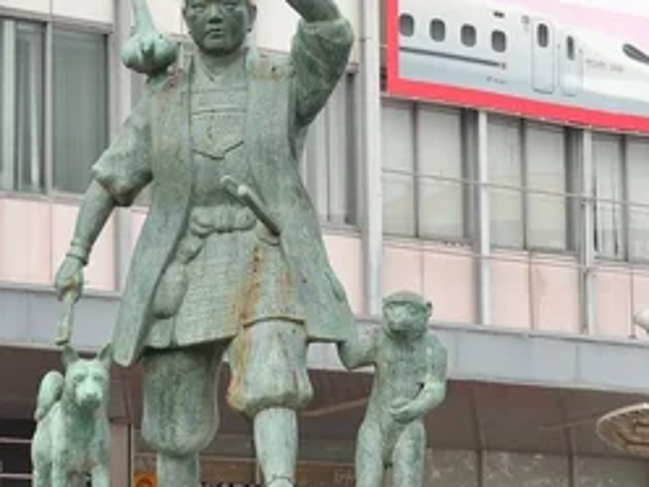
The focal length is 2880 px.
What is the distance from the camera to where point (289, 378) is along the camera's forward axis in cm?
1230

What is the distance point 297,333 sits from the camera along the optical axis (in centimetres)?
1234

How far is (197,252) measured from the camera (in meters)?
12.6

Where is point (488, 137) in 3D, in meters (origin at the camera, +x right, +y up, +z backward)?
(1.79, 1.16, -31.57)

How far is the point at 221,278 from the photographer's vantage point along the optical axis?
1250 centimetres

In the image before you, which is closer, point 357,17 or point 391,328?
point 391,328

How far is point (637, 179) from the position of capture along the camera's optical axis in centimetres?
3306

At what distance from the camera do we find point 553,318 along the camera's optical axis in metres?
31.9

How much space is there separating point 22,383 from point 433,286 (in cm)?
566

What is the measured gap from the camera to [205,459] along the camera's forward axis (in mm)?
30089

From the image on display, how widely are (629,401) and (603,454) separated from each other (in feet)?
16.6

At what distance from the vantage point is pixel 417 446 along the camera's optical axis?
13298 mm

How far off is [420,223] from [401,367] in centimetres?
1775

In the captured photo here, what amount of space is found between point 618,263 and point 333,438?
389 centimetres

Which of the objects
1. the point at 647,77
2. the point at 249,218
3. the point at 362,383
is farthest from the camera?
the point at 647,77

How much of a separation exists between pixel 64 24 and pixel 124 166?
50.4ft

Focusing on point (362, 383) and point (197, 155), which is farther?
point (362, 383)

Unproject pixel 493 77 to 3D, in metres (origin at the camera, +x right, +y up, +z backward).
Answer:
(1.81, 1.79, -31.08)

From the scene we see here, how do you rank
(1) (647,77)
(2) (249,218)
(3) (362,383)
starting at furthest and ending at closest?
(1) (647,77) > (3) (362,383) > (2) (249,218)

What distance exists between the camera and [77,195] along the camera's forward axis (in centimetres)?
2829

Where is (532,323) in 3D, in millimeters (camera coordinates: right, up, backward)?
(2282, -876, -31777)

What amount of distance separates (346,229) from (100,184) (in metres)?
17.2

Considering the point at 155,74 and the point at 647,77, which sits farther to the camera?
the point at 647,77
